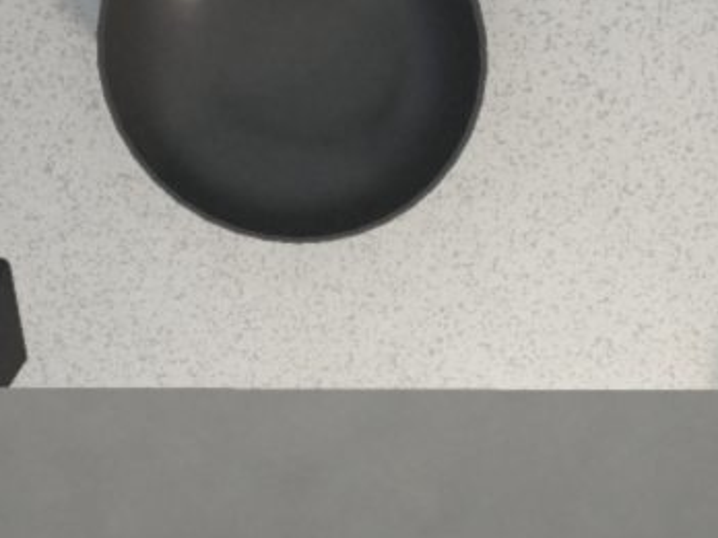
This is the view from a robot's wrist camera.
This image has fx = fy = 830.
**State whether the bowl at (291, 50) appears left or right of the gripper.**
left

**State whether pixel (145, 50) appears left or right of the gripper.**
left

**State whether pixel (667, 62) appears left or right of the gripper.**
right

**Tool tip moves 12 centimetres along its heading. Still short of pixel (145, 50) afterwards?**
yes

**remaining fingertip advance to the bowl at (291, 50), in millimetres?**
272

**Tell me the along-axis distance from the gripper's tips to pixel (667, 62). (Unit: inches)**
10.7

